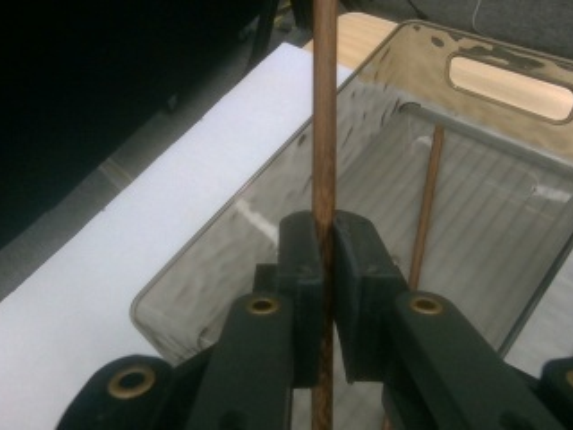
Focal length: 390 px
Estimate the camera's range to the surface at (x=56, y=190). 1121 mm, roughly.
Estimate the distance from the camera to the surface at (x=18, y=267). Looks like 1220 mm.
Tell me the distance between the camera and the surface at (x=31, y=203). Estimated at 1079 mm.
